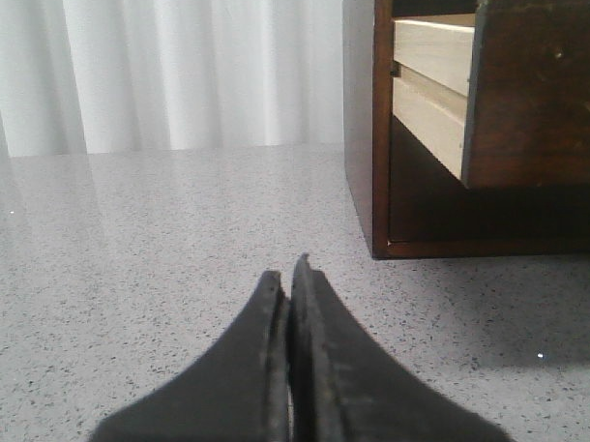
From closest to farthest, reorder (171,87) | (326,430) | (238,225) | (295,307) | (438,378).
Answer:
(326,430) < (295,307) < (438,378) < (238,225) < (171,87)

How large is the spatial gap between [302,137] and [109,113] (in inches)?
12.07

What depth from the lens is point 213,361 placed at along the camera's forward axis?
0.074m

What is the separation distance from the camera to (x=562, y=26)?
0.163 meters

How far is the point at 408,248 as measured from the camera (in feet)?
1.204

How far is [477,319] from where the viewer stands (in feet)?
0.962

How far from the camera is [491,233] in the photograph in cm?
36.2

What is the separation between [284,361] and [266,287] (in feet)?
0.079

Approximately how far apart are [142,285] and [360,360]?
0.307 metres

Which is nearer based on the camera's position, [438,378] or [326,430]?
[326,430]

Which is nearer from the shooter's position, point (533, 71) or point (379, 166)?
point (533, 71)

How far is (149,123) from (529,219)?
58.7 centimetres

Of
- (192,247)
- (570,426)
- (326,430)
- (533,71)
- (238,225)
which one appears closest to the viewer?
(326,430)

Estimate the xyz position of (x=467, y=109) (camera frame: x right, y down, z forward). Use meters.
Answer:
(0.067, -0.043, 0.184)

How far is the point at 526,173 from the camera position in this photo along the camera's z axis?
18.4cm

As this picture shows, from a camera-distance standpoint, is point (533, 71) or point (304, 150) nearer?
point (533, 71)

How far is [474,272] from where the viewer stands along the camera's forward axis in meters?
0.346

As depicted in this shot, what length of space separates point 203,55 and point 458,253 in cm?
51.4

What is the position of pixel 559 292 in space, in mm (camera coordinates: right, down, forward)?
(173, 46, 316)

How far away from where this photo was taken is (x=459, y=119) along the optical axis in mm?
196

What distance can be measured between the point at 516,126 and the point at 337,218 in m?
0.288

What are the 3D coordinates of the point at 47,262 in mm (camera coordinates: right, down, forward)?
(-206, 34, 401)

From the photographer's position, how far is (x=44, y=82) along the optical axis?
28.58 inches
